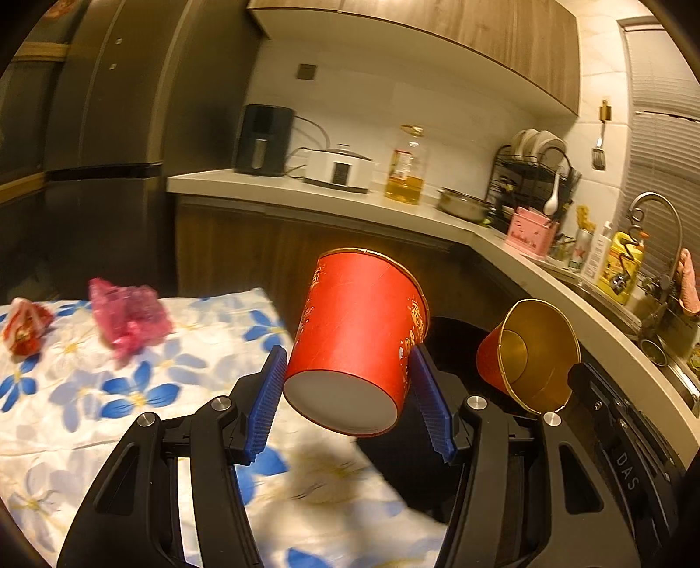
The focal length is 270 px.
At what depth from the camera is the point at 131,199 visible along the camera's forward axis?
1.883 feet

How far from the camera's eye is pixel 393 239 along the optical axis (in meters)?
0.807

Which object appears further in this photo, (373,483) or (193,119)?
(193,119)

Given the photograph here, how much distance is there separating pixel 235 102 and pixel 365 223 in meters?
0.873

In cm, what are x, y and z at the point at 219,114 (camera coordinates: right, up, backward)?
(-52.4, 70.0, -84.8)

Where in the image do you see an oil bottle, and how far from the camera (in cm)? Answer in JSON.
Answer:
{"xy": [405, 168], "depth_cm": 101.7}

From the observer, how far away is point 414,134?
3.188 ft

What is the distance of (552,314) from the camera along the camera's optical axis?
5.72 inches

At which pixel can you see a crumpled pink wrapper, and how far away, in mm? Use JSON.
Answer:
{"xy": [127, 313], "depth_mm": 253}

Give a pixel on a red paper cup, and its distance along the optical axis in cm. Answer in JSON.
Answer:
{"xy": [357, 345], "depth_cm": 10.5}

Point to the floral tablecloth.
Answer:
(88, 393)

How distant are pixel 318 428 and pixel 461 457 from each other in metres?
0.243

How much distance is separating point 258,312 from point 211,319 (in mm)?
82

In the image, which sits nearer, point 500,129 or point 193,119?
point 193,119

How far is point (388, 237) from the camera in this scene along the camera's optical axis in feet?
2.637

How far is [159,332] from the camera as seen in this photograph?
298 millimetres

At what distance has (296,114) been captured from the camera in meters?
1.083

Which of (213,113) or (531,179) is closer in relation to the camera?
(213,113)

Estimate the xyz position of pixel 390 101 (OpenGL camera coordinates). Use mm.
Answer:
(201, 892, -1074)

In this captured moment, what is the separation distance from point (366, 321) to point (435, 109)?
4.562ft

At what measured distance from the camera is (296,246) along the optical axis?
804 mm

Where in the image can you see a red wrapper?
(24, 328)
